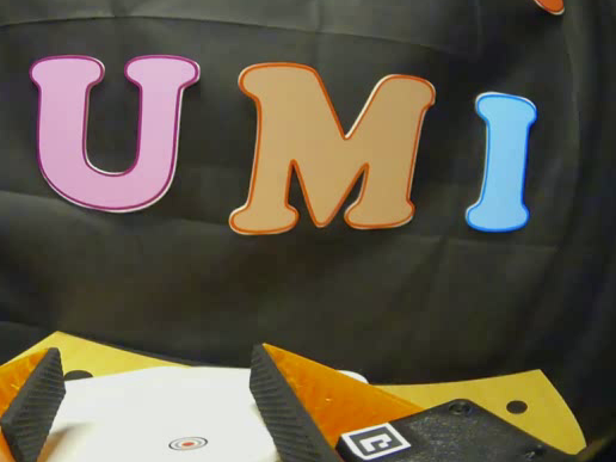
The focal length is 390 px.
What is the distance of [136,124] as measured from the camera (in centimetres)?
51.1

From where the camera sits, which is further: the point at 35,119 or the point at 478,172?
the point at 478,172

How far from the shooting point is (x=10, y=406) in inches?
2.99

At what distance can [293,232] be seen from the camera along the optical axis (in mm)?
604

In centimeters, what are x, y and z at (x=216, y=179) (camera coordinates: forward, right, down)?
(55.7, -13.8, -8.9)

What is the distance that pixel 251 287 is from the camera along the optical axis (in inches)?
24.63

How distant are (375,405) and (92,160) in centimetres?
58.0

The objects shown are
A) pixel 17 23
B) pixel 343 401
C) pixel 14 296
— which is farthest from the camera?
pixel 14 296

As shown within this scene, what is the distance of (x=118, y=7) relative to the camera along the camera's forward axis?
45.2 centimetres

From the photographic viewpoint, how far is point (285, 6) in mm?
504

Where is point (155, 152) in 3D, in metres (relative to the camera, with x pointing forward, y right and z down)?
(0.526, -0.229, -0.136)

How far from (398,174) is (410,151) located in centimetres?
4.8

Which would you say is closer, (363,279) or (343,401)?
(343,401)

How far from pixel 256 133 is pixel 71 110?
30.6 cm

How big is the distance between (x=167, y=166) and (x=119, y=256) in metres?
0.197

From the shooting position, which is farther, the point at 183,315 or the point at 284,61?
the point at 183,315

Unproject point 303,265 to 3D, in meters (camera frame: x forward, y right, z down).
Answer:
(0.624, -0.005, 0.064)

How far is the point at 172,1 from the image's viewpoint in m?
0.468

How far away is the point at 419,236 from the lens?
2.085 feet

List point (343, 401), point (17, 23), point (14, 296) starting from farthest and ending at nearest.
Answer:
point (14, 296), point (17, 23), point (343, 401)

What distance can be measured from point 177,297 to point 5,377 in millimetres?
544

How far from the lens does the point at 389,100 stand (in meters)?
0.565

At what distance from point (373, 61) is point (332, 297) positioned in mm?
439
